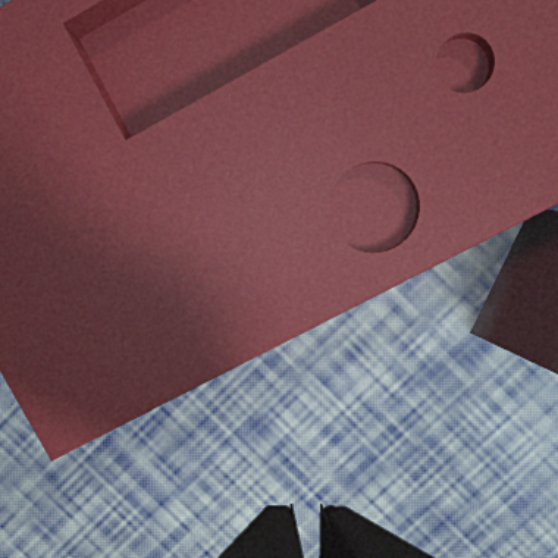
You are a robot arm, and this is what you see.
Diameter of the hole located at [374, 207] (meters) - 0.025 m
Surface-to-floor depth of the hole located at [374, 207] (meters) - 0.003 m
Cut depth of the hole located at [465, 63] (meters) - 0.004 m
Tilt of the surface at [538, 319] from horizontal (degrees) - 57 degrees
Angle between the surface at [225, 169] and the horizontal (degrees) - 0 degrees
